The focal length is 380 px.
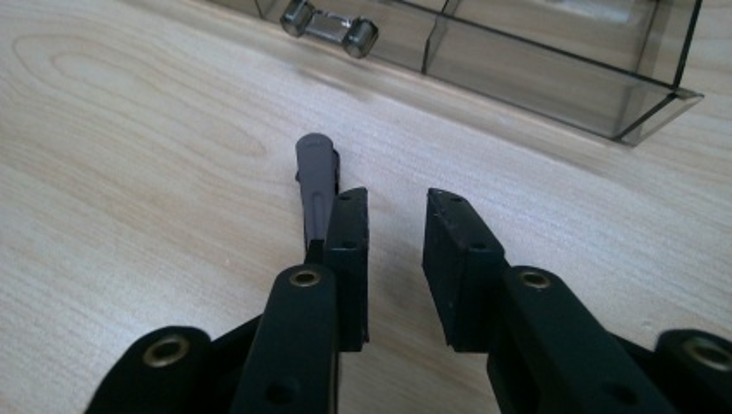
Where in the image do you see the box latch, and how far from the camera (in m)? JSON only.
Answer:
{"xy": [330, 25], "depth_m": 0.132}

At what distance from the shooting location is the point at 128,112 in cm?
14.3

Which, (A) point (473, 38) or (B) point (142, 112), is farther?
(B) point (142, 112)

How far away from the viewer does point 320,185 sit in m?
0.102

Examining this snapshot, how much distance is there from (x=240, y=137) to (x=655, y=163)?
146 millimetres

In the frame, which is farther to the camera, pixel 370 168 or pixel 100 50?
pixel 100 50

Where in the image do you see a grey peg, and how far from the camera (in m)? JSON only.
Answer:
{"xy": [316, 178], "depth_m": 0.103}

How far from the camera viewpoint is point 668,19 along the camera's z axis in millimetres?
146

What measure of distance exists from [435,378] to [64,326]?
0.384ft

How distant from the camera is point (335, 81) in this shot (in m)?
0.144

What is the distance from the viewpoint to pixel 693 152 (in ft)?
0.422

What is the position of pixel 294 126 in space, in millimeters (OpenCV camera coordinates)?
(-26, -29, 138)

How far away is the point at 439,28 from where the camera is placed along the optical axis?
11.7 centimetres

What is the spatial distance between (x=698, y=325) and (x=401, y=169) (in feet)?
0.332

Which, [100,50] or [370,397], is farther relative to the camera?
[100,50]

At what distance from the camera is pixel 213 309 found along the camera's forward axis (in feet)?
0.388

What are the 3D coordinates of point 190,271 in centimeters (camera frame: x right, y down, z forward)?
(-5.7, 2.1, 12.2)

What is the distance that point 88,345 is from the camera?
116 millimetres
